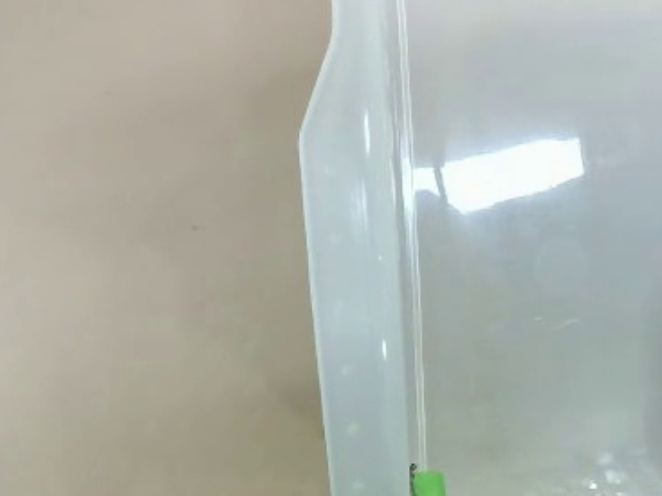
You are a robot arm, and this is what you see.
Question: In the actual world, point (2, 484) is how far from point (109, 311)? Answer in cm.
Answer: 9.2

Question: Please verify whether the lens is less than 27 centimeters from point (109, 311). True or false?
Answer: true

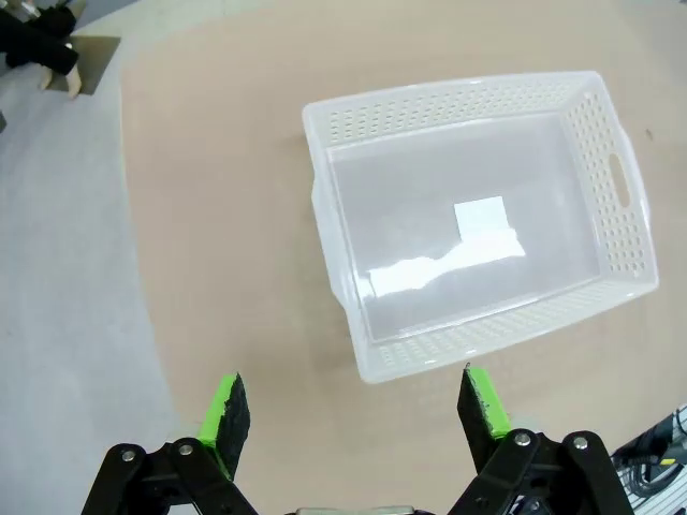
Question: In the actual world, point (374, 271) is how far from point (106, 402)? Answer in cm.
Answer: 129.4

Question: Please verify whether the lens is less than 72 centimeters from point (374, 271). True or false?
Answer: true

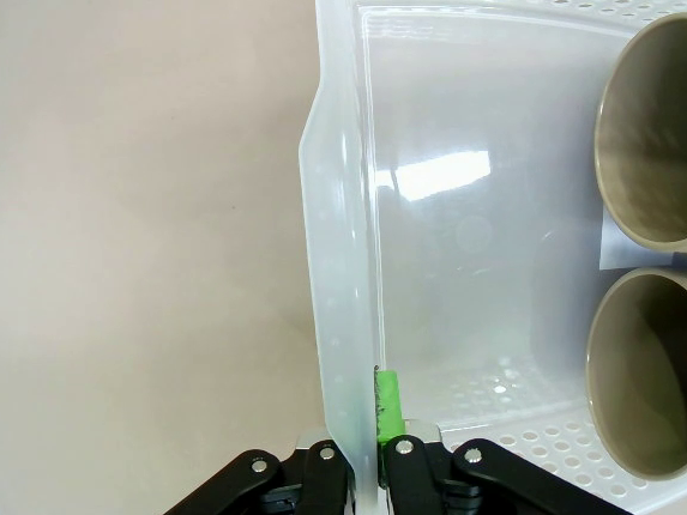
Question: In the actual world, point (534, 175) is how far from point (273, 122)? Answer in cm.
Answer: 11.6

Question: Please verify whether the lens is less than 10 centimeters from point (74, 37). True or false?
Answer: false

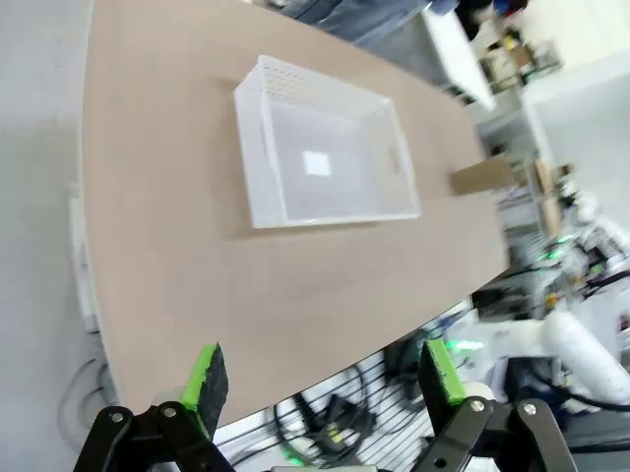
Question: In the actual world, point (274, 401) is how far from point (330, 193)? Answer in cm.
Answer: 30.3

Question: Please verify whether the lens is less than 800 centimeters from point (601, 180). True or false?
Answer: true

